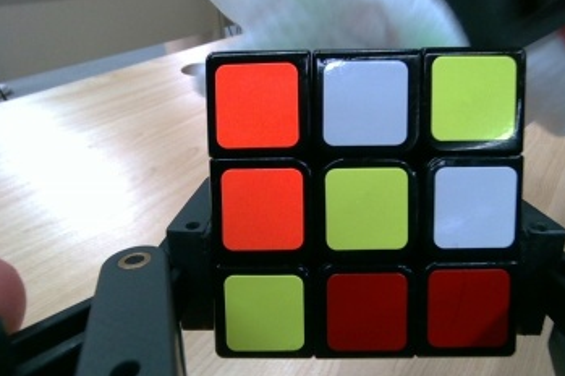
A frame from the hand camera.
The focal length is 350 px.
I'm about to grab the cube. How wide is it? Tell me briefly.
About 1.6 centimeters, judging by the image.

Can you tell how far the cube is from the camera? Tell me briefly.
6.8 centimeters from the camera.

